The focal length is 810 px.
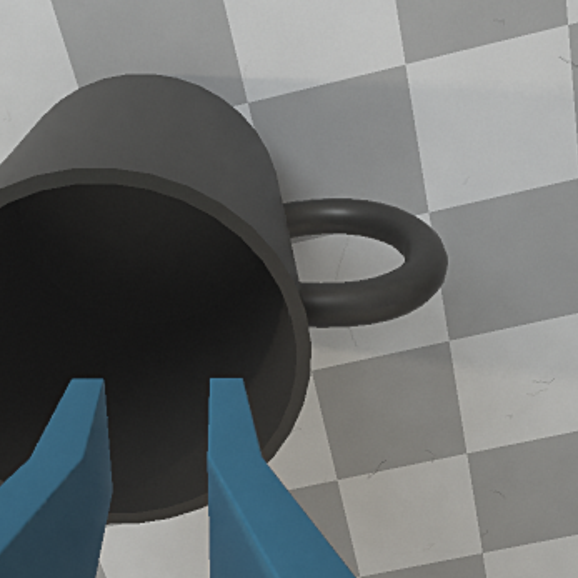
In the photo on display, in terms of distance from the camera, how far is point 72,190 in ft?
0.78

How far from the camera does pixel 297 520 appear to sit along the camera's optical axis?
0.291ft

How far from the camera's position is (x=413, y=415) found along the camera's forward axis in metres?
0.28

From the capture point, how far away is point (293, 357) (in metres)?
0.17

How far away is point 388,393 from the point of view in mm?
281

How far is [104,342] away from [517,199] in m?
0.13

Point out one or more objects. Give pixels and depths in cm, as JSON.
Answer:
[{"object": "mug", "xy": [137, 290], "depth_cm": 25.2}]

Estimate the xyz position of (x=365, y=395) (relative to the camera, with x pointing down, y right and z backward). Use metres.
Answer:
(0.036, 0.026, -0.280)

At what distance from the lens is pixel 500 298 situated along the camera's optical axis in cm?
26.8

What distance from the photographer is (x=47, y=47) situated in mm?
223

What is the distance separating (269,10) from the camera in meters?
0.22

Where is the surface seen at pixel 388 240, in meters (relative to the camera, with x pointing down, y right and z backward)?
(-0.013, 0.026, -0.212)
